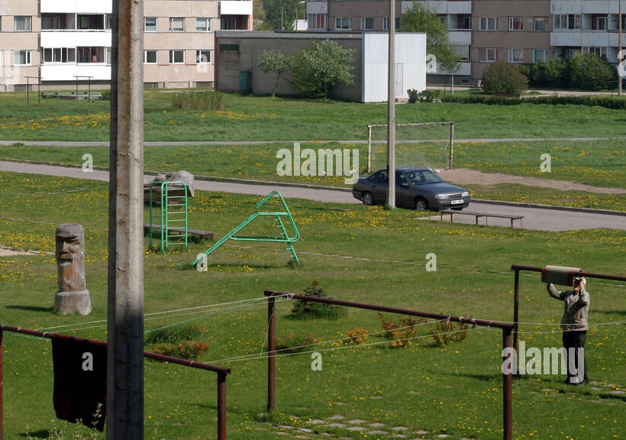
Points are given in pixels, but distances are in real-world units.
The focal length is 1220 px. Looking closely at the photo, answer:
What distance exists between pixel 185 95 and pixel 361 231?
45.8m

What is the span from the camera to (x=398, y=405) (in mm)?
16821

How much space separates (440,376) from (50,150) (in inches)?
1532

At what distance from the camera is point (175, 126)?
67.1m

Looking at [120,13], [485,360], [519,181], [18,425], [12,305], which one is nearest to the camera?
[120,13]

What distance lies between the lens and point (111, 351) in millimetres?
9148

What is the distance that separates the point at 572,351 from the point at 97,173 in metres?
32.2

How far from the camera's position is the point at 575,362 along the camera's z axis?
59.0 ft

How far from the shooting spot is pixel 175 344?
64.7 feet

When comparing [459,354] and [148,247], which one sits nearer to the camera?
[459,354]

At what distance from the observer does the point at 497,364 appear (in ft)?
63.8

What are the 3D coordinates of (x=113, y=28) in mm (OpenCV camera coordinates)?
(-1503, -1440, 9171)

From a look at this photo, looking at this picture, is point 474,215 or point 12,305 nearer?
point 12,305

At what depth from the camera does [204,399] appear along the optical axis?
56.8ft

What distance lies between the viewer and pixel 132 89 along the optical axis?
8881 mm

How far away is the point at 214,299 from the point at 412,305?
13.0 feet

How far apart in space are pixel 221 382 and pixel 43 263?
17903 millimetres

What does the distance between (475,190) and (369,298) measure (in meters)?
20.4

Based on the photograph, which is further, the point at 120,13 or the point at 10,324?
the point at 10,324

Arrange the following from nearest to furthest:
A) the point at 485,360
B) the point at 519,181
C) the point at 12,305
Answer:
the point at 485,360 < the point at 12,305 < the point at 519,181

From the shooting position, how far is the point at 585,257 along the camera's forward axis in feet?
95.1

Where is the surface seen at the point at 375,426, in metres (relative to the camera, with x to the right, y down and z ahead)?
(0.80, 2.65, 15.73)

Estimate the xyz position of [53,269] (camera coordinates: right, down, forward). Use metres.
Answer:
(-5.95, 1.13, 28.05)
